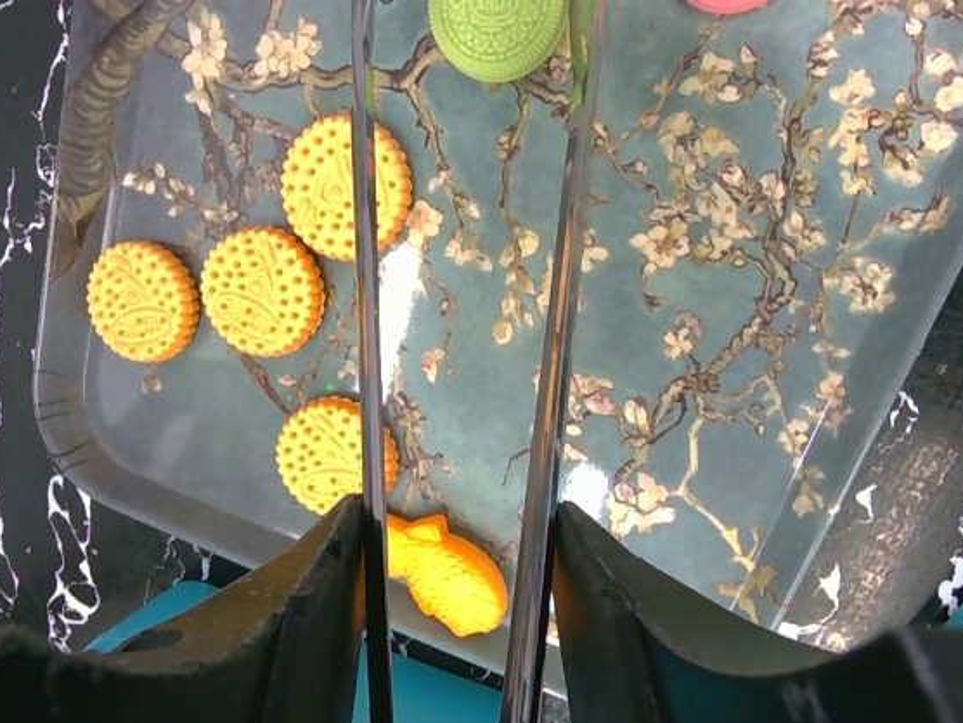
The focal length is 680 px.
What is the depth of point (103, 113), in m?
0.259
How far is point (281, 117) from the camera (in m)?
0.244
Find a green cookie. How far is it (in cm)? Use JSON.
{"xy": [497, 32], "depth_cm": 21.5}
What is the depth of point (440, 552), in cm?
25.3
